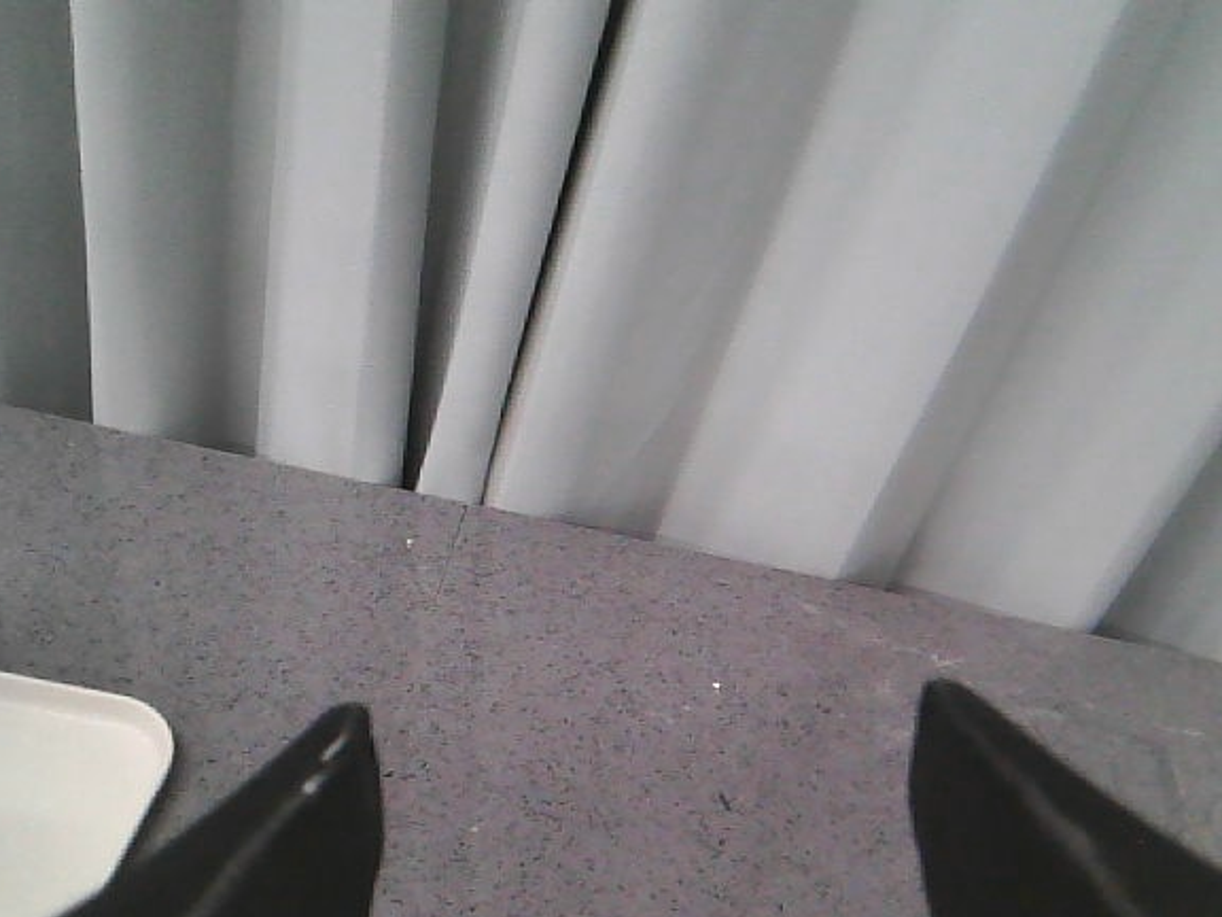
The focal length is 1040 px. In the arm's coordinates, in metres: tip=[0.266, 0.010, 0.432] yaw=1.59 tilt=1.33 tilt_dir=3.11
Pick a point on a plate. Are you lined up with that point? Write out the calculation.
Plate: at (41, 786)
Spot straight below the gripper: below the picture
Gap right in the picture ~ -0.205 m
Gap up in the picture ~ 0.210 m
Picture right, in the arm's axes = (cos(yaw), sin(yaw)) = (cos(1.59), sin(1.59)) = (-0.019, 1.000)
Picture up, in the arm's axes = (-sin(yaw), cos(yaw)) = (-1.000, -0.019)
Move = gap right * picture right + gap up * picture up = -0.205 * (-0.019, 1.000) + 0.210 * (-1.000, -0.019) = (-0.206, -0.209) m
Goal = tip + move = (0.266, 0.010) + (-0.206, -0.209) = (0.060, -0.199) m
Length of the move = sqrt((-0.206)**2 + (-0.209)**2) = 0.293 m
Lined up (within 0.02 m)? 0.293 >= 0.02, so no
